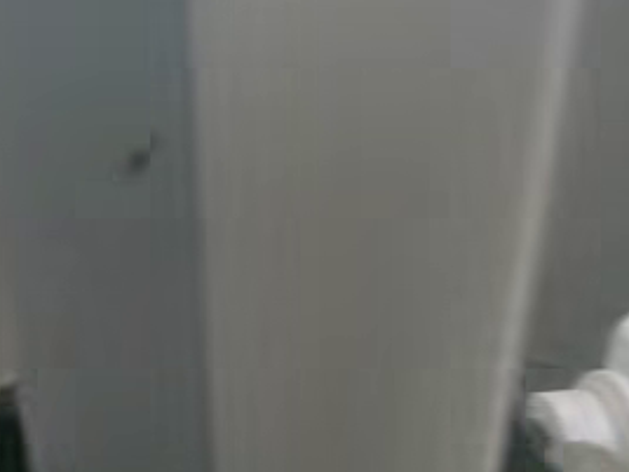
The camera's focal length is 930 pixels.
Subtracting the depth of the spot at pixel (165, 351) from that of the spot at pixel (585, 386) gives 15.1 cm.
The estimated depth of the spot at pixel (411, 470) from the camera is 5.6 cm.
Relative to the camera, the spot at pixel (336, 358) sits at a depth of 5.3 cm.
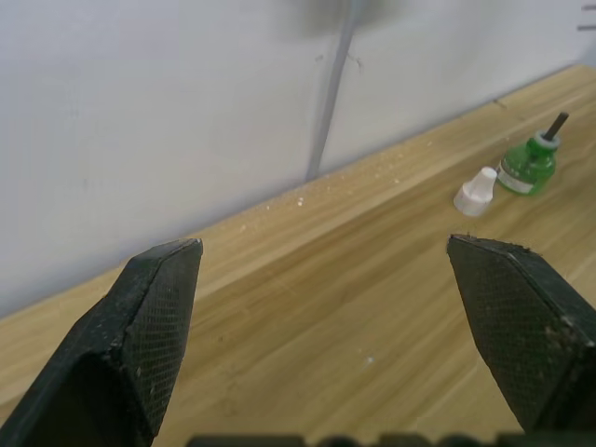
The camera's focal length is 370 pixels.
Subtracting the depth of the spot at pixel (201, 325) from that of the spot at pixel (294, 177) gives 9.9 cm.
The estimated depth of the spot at pixel (519, 384) from the camera is 7.1 cm.
Relative to the camera, the spot at pixel (249, 239) sits at a depth of 29.0 cm.
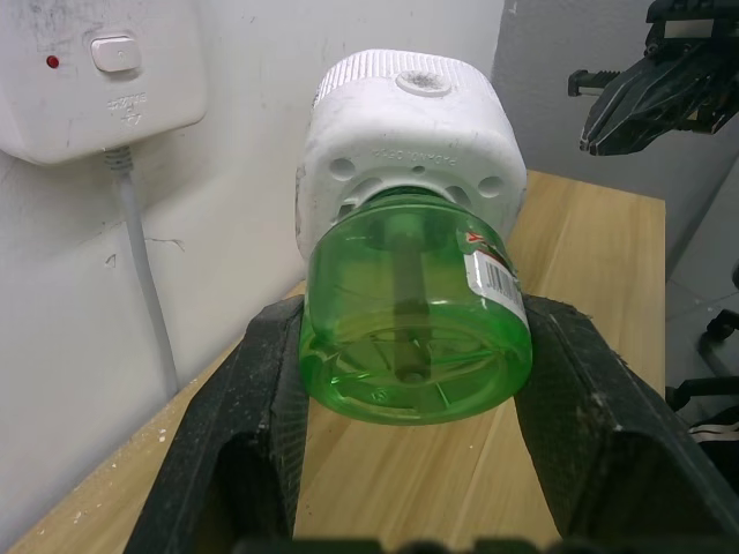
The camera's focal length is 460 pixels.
The estimated depth of the spot at pixel (622, 332) from the camera is 36.3 cm.
Relative to the camera, the spot at pixel (173, 79) sits at a depth of 20.5 cm.
